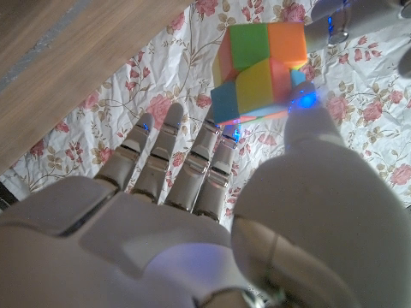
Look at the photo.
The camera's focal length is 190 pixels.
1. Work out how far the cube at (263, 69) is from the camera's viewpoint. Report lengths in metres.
The cube at (263, 69) appears at a camera distance of 0.115m.
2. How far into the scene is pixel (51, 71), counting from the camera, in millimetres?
In camera coordinates, pixel (51, 71) has a depth of 283mm.
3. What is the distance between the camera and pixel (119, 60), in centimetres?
The camera is separated from pixel (119, 60) by 42.8cm.
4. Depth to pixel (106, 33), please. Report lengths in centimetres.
In this image, the depth of pixel (106, 33) is roughly 30.7cm.
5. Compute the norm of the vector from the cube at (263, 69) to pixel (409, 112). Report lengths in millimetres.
The straight-line distance between the cube at (263, 69) and pixel (409, 112) is 663mm.
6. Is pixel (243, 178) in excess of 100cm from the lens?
No
